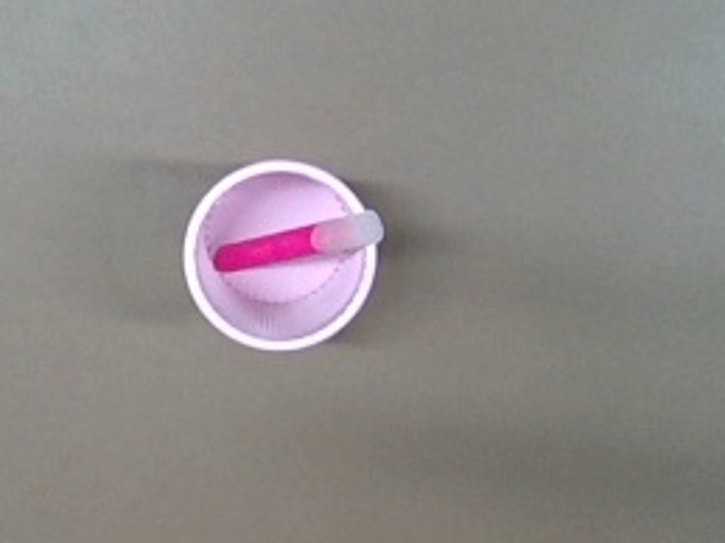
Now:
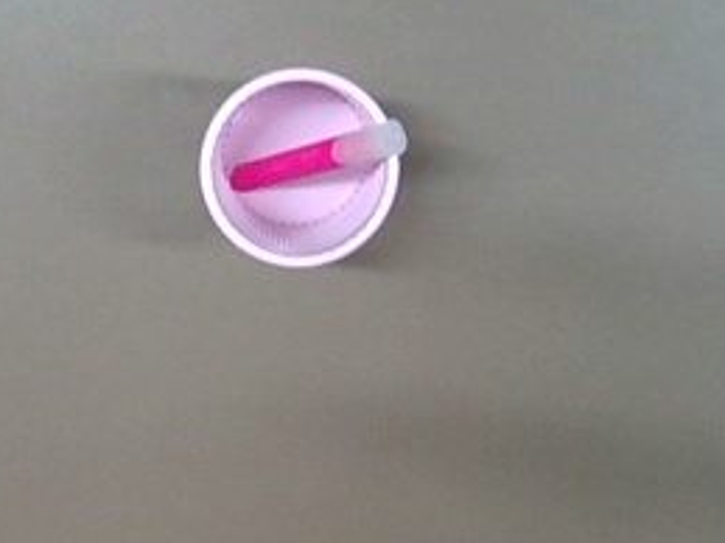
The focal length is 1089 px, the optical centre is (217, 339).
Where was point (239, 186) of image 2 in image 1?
[222, 267]
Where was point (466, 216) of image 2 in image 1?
[443, 293]
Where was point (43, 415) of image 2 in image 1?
[33, 490]
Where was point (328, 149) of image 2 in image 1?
[308, 236]
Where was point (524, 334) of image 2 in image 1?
[503, 406]
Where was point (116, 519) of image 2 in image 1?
out of view
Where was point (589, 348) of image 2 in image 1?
[566, 418]
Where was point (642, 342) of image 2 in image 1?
[617, 412]
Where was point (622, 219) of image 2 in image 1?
[595, 294]
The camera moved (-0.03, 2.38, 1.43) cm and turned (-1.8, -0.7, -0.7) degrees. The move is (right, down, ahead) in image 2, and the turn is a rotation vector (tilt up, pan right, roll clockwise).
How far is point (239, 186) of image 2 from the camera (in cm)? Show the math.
In image 1: (222, 267)
Lens distortion: small
With the camera's turn undone = (222, 267) rotated by (1.8, 0.7, 0.7) degrees = (236, 233)
Shift in y = 233 - 186 = 47 px
Pixels from centre = 233 - 339 = -106 px
Depth = (focal length * move down - pixels from centre * move ahead) / shift = (1089 * 2.38 - (-106) * 1.43) / 47 = (2591.82 - (-151.58)) / 47 = 2743.4 / 47 = 58.4 cm
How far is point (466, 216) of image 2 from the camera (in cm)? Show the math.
In image 1: (443, 293)
Lens distortion: small
With the camera's turn undone = (443, 293) rotated by (1.8, 0.7, 0.7) degrees = (458, 261)
Shift in y = 261 - 216 = 45 px
Pixels from centre = 261 - 339 = -78 px
Depth = (focal length * move down - pixels from centre * move ahead) / shift = (1089 * 2.38 - (-78) * 1.43) / 45 = (2591.82 - (-111.54)) / 45 = 2703.36 / 45 = 60.1 cm
